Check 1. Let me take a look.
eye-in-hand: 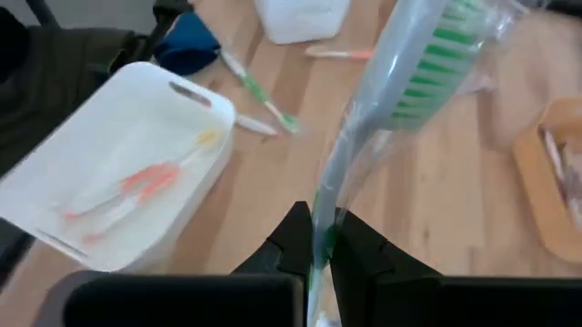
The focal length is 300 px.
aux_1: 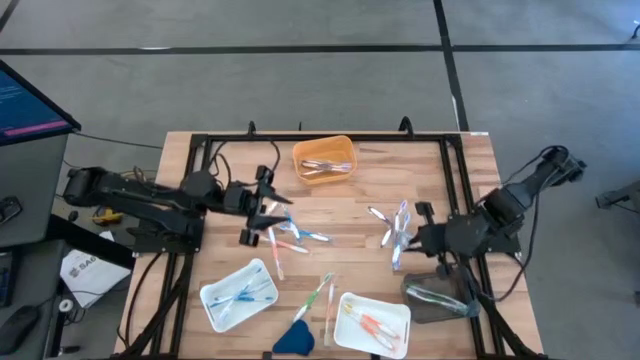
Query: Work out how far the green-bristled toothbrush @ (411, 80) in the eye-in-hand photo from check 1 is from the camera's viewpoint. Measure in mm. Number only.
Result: 75
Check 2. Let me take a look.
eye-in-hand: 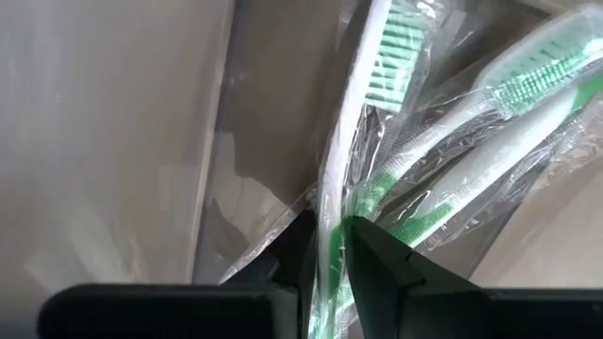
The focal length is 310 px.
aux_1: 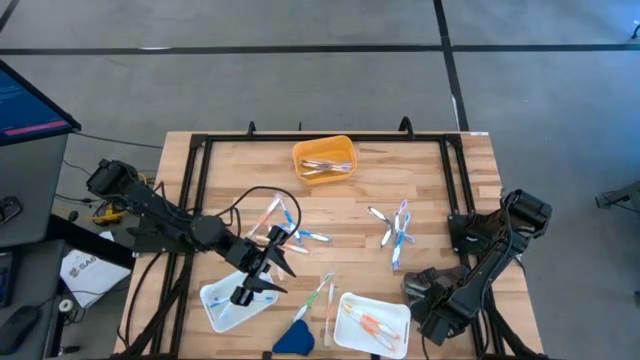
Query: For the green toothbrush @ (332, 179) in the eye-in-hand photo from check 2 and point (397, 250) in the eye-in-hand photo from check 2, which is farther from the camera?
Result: green toothbrush @ (332, 179) in the eye-in-hand photo from check 2
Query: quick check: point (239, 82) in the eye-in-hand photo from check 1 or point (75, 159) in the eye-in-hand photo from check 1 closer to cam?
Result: point (75, 159) in the eye-in-hand photo from check 1
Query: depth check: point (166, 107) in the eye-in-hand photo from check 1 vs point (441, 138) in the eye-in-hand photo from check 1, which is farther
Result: point (441, 138) in the eye-in-hand photo from check 1
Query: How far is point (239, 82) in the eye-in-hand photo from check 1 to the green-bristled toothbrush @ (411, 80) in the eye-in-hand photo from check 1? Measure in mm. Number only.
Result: 379
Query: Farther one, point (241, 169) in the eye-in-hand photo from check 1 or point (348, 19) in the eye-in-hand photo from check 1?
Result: point (348, 19) in the eye-in-hand photo from check 1
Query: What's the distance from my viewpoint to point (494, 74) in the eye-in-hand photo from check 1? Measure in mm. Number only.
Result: 495
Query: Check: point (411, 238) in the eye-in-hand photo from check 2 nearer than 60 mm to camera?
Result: No
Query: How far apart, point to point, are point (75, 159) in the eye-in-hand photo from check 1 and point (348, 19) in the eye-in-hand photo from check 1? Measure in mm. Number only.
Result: 460
